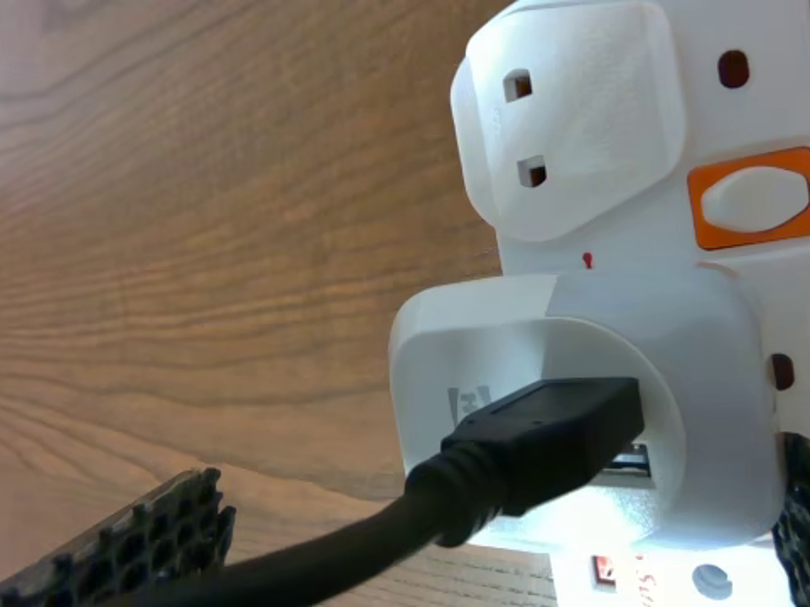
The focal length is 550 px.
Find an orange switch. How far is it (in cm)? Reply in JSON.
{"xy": [734, 184], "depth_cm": 9.7}
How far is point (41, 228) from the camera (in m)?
0.299
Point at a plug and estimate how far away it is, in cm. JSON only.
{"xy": [566, 86], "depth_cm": 10.7}
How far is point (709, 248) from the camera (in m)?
0.100
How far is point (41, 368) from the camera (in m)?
0.323
